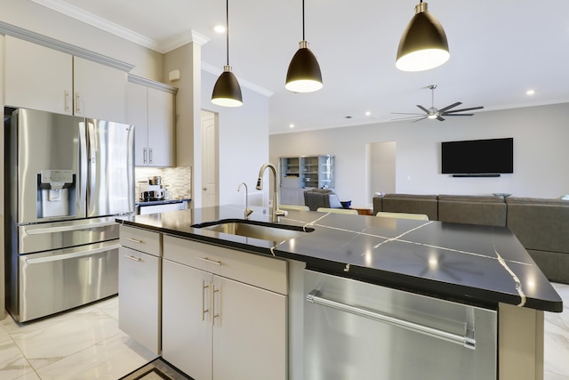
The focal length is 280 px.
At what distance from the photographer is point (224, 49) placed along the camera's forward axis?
12.4 ft

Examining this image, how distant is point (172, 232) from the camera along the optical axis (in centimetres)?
155

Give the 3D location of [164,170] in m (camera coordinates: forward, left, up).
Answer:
(3.89, 1.67, 0.27)

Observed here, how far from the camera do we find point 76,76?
2.62m

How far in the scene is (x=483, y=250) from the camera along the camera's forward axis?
1150 mm

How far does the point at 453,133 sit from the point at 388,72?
12.8ft

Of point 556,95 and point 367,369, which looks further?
point 556,95

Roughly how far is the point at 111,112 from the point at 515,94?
7.29 metres

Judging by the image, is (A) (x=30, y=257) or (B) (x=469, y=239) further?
(A) (x=30, y=257)

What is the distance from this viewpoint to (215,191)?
4.59m

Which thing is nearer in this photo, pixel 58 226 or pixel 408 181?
pixel 58 226

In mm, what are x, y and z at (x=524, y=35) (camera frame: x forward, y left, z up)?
(3361, -2893, 1868)

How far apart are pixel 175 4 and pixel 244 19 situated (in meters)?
0.71

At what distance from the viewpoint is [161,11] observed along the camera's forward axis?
291 centimetres

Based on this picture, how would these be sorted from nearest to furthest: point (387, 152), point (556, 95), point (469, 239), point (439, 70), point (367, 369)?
1. point (367, 369)
2. point (469, 239)
3. point (439, 70)
4. point (556, 95)
5. point (387, 152)

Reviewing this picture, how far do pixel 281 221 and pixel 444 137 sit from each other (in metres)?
7.18

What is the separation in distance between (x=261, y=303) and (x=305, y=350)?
26 cm

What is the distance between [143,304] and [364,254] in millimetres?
1511

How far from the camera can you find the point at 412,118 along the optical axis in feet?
24.7

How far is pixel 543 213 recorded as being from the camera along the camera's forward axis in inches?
125

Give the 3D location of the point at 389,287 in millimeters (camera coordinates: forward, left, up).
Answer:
(927, -351, -326)

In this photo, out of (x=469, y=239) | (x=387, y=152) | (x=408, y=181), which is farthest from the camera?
(x=387, y=152)

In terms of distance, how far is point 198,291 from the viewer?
4.89 feet
